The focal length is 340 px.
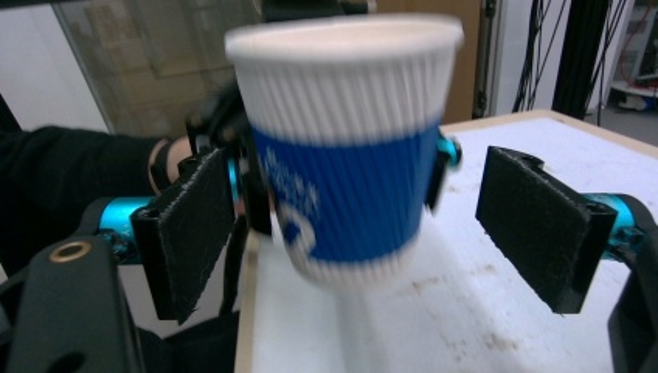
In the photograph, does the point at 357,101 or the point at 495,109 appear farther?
the point at 495,109

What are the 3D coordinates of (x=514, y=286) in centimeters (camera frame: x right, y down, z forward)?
(15.4, 8.3, 27.7)

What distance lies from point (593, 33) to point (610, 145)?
1.05m

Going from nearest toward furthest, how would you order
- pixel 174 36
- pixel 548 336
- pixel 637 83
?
1. pixel 548 336
2. pixel 174 36
3. pixel 637 83

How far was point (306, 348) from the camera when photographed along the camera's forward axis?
25.1 centimetres

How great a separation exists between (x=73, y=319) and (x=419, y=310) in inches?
10.15

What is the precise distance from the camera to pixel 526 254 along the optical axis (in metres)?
0.09

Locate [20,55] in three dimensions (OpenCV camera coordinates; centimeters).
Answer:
(-162.8, -69.1, 177.7)

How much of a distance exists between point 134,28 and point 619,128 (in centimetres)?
298.7

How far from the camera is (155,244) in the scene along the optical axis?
0.07m

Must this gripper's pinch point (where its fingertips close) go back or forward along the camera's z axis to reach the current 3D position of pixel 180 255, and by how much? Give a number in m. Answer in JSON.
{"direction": "back", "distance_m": 0.037}

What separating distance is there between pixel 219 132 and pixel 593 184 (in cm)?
43.6

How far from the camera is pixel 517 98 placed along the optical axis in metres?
1.26

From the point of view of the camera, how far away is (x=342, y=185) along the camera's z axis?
0.357ft

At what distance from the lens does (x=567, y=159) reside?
1.491 ft

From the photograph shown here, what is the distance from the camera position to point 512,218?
9.4 cm

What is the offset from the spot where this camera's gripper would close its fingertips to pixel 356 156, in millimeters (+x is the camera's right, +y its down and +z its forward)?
(0, -16, -7)

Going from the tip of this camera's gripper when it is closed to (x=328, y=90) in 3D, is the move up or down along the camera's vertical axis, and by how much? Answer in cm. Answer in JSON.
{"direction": "up", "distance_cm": 3.3}

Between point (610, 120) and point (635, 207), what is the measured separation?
2.88 metres

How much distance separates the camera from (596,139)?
49.6 centimetres

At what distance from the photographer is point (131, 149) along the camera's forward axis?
0.31 meters

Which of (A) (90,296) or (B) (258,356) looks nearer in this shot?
(A) (90,296)

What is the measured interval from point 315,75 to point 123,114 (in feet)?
7.53

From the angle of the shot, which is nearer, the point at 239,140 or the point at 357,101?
the point at 357,101

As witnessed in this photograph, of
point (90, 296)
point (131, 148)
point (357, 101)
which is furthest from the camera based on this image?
point (131, 148)

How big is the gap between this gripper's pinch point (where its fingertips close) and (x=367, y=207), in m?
0.004

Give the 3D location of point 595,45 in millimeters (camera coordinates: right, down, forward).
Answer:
(993, -522, 1248)
